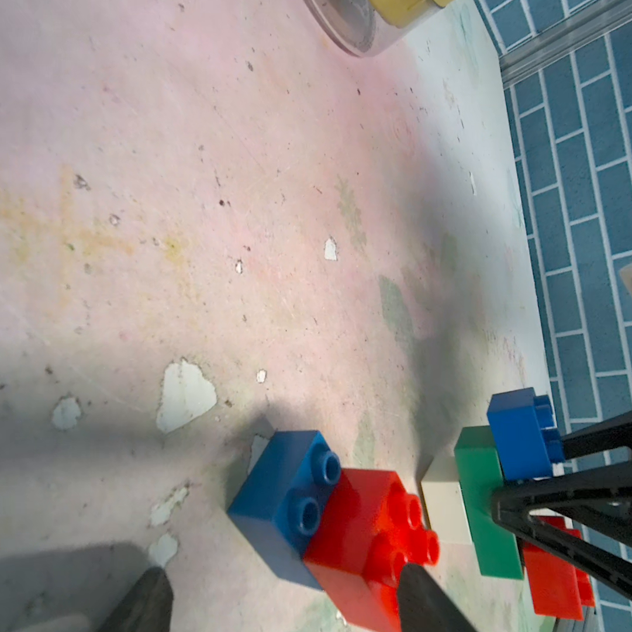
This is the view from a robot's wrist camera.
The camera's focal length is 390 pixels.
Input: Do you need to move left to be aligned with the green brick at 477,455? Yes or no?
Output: No
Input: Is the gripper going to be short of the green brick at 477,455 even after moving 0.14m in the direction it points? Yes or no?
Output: No
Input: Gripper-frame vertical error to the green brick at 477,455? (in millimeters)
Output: 43 down
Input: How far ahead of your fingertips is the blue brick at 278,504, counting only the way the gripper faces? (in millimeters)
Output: 15
